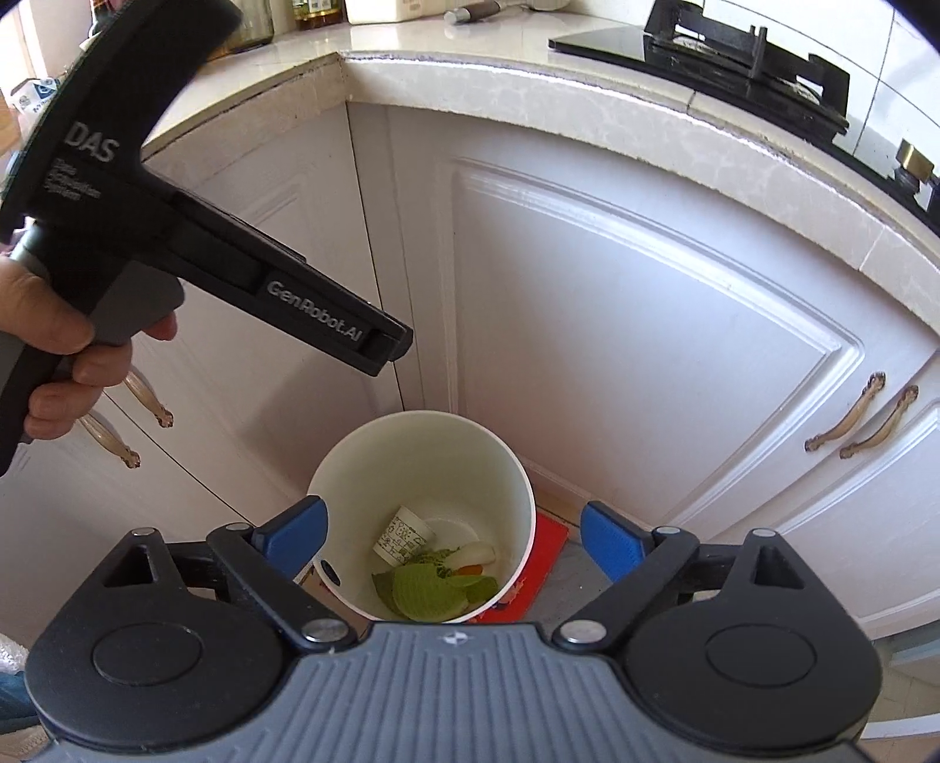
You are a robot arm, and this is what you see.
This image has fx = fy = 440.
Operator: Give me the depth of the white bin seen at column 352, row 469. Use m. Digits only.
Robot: 0.522
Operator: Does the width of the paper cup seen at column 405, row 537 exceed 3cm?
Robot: yes
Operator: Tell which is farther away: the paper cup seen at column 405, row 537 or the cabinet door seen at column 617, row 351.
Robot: paper cup
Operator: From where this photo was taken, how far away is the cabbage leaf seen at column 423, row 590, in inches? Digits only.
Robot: 23.5
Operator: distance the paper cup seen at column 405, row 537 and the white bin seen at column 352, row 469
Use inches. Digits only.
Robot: 6.9
